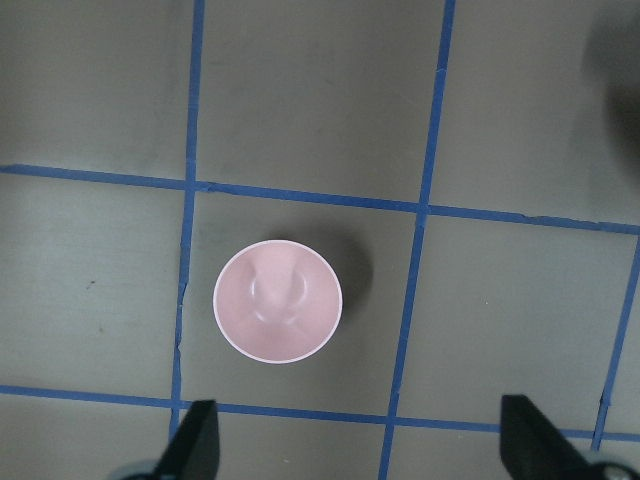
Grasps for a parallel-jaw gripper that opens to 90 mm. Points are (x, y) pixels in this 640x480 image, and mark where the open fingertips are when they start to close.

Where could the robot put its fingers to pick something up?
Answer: [[299, 298], [348, 308]]

